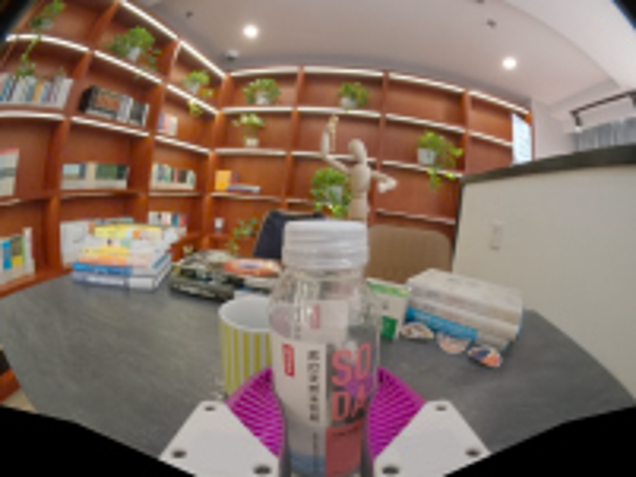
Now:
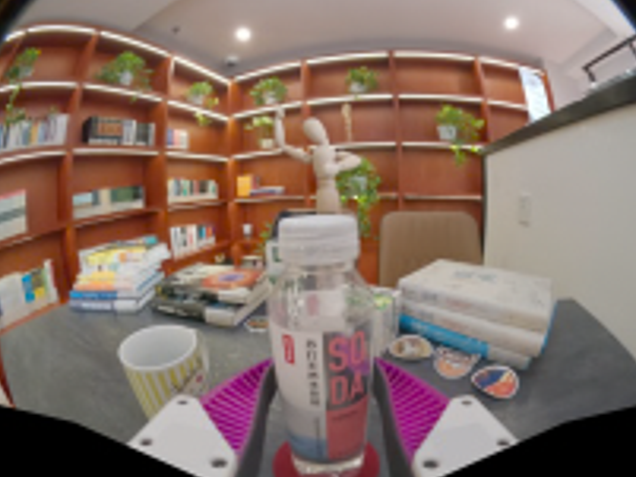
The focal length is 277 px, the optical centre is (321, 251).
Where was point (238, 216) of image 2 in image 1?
[212, 210]
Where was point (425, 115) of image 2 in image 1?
[408, 137]
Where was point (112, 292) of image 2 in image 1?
[125, 267]
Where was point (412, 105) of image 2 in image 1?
[397, 126]
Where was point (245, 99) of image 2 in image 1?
[236, 95]
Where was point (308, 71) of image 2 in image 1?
[304, 78]
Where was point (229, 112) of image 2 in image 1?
[219, 105]
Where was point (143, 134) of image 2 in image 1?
[138, 113]
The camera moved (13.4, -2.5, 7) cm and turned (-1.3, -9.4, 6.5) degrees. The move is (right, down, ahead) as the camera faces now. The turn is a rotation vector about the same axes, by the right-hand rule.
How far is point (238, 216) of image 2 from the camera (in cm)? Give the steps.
In image 1: (212, 210)
Lens distortion: too large to triangulate
Depth ≈ 272.6 cm
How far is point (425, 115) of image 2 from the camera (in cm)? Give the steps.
In image 1: (408, 137)
Lens distortion: too large to triangulate
Depth ≈ 206.9 cm
